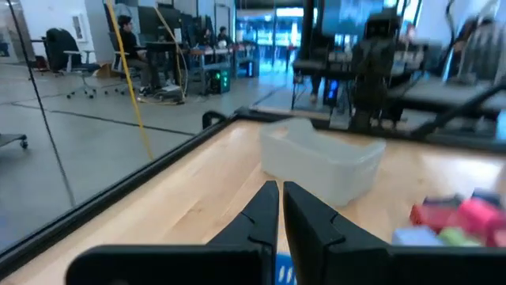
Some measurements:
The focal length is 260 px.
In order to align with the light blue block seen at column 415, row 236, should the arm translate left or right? right
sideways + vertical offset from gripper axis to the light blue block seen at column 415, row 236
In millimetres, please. 186mm right, then 155mm down
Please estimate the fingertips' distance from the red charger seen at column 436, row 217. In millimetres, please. approx. 342mm
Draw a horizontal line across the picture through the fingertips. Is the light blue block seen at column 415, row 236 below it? yes
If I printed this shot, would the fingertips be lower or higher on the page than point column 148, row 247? higher
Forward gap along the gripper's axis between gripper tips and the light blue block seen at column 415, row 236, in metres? approx. 0.158m
